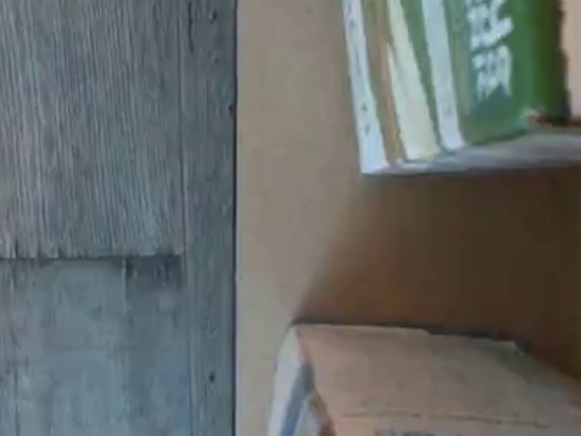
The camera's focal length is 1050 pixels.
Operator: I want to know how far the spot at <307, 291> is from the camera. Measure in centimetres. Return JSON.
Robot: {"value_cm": 31.1}
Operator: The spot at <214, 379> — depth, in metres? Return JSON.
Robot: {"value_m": 0.390}
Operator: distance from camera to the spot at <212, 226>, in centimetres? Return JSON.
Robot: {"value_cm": 39.0}
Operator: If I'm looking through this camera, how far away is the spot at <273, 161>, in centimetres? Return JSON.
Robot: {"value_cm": 31.1}
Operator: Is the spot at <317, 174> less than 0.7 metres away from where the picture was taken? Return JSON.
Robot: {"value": true}
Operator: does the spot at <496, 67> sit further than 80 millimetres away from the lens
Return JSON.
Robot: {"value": true}
